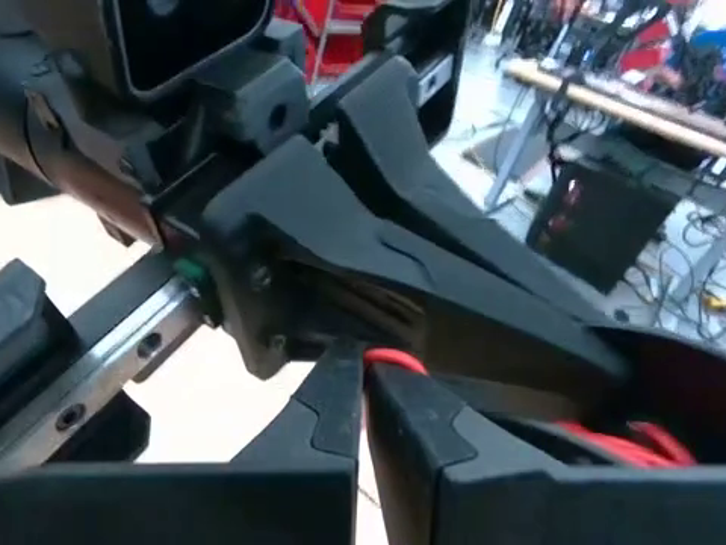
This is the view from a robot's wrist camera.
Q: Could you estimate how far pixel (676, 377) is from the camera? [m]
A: Close to 0.100 metres.
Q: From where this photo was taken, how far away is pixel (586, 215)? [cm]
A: Its depth is about 233.4 centimetres.
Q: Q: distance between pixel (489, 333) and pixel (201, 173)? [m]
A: Roughly 0.071 metres.
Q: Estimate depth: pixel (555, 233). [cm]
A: Somewhere near 245.9 centimetres.
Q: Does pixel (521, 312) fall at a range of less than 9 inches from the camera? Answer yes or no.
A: Yes.
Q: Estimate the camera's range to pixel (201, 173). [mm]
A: Somewhere near 108 millimetres.
